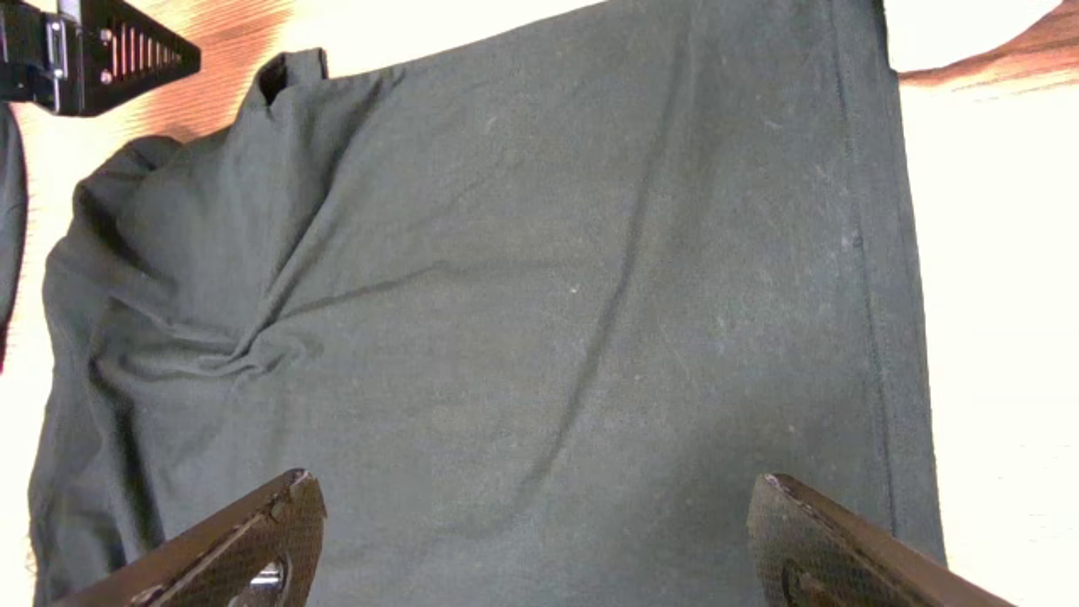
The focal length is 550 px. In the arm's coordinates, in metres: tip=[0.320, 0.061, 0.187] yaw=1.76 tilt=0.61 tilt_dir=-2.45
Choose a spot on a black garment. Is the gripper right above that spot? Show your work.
Black garment: pixel (511, 287)
Where the gripper would land: (657, 405)
Error right in the picture ≈ -0.082 m
Error up in the picture ≈ 0.063 m
Picture right, in the arm's axes = (cos(yaw), sin(yaw)) = (cos(1.76), sin(1.76)) = (-0.188, 0.982)
Picture up, in the arm's axes = (-sin(yaw), cos(yaw)) = (-0.982, -0.188)
Move = error right × picture right + error up × picture up = -0.082 × (-0.188, 0.982) + 0.063 × (-0.982, -0.188) = (-0.046, -0.092) m
New position = tip + move = (0.320, 0.061) + (-0.046, -0.092) = (0.274, -0.031) m
Distance to move = √((-0.046)² + (-0.092)²) = 0.103 m
Lined up (within 0.02 m)? 0.103 ≥ 0.02, so no
